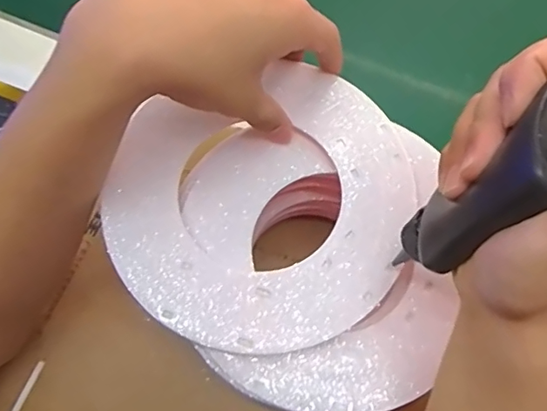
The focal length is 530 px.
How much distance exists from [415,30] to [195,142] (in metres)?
0.430

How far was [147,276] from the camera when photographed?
1.022 feet

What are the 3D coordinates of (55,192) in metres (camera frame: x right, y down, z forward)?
(-0.122, -0.007, 0.296)

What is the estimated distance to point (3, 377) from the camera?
0.402 metres

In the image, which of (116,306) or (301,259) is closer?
(301,259)

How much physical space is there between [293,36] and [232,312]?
0.160 meters

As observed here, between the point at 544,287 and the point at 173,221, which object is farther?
the point at 173,221

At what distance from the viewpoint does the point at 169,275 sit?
12.34 inches

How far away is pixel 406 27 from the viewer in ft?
2.182

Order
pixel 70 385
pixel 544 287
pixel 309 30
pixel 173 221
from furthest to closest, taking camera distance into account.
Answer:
pixel 70 385, pixel 173 221, pixel 309 30, pixel 544 287

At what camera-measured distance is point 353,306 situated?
0.315 meters

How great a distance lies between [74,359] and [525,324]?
331 millimetres

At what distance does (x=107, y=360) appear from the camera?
40.8 centimetres

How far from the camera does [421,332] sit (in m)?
0.320

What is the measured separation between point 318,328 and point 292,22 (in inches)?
6.81

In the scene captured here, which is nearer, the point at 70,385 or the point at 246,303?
the point at 246,303

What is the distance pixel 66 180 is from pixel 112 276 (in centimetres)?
15.1

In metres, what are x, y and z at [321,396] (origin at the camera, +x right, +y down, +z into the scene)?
(0.028, 0.110, 0.304)

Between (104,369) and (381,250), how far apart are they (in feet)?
0.765

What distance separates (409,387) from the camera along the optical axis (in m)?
0.308

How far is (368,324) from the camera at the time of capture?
313 millimetres

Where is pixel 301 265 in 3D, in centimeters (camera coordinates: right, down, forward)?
(1.7, 3.6, 32.0)

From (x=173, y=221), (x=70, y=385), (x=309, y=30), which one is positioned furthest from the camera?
(x=70, y=385)
